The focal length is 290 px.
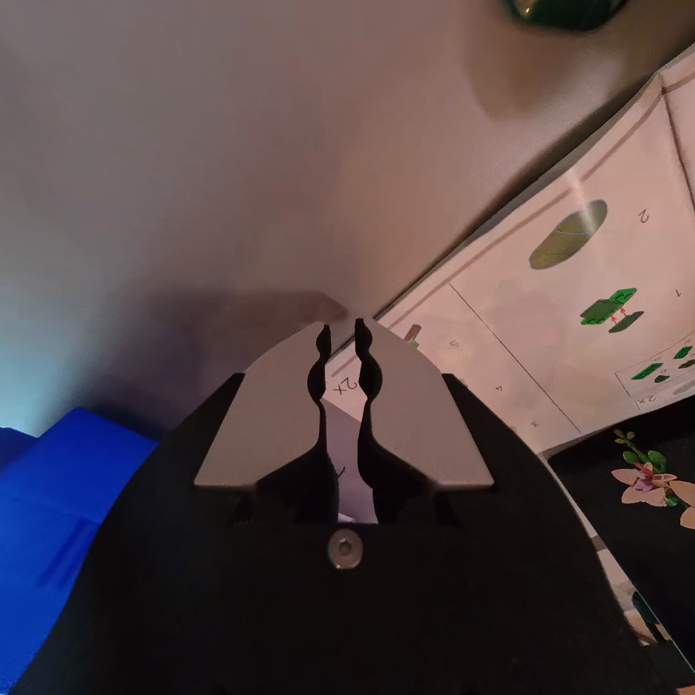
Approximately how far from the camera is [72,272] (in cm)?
13.2

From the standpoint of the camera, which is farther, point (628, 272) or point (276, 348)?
point (628, 272)

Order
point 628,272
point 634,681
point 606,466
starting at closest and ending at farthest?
point 634,681 < point 628,272 < point 606,466

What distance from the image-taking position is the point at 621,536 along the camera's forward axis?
18.0 cm

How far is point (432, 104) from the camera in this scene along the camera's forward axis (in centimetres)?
10.6

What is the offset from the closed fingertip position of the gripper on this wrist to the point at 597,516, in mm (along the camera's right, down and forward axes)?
(167, 122, 50)

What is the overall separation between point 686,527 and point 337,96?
0.278 m

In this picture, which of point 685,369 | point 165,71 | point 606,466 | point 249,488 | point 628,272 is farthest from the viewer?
point 606,466

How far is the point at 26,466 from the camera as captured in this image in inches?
5.10

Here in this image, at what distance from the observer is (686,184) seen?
0.124 m

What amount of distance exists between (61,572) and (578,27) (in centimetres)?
27.3

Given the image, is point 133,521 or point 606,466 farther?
point 606,466

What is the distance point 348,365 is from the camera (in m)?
0.171

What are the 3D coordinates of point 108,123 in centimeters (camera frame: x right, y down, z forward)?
(-8.5, -7.9, 10.4)

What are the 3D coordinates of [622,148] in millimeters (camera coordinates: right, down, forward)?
(107, -77, 113)

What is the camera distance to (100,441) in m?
0.157

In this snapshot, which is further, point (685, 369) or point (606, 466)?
point (606, 466)

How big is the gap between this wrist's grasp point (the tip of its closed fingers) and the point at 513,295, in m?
0.089

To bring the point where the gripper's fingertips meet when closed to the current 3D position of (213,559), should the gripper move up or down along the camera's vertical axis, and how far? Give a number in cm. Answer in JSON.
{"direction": "down", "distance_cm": 4.5}

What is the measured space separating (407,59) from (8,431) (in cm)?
22.5

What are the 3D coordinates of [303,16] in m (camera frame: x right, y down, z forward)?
(-0.014, -0.104, 0.092)

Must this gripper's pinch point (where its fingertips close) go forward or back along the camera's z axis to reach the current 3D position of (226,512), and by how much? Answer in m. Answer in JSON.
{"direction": "back", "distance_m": 0.085}

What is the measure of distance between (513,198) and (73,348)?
8.95 inches

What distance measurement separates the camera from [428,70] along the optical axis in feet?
0.331

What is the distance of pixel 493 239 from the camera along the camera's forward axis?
0.436 ft

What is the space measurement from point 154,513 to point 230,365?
11.4 cm

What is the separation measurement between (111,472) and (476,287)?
21.1 cm
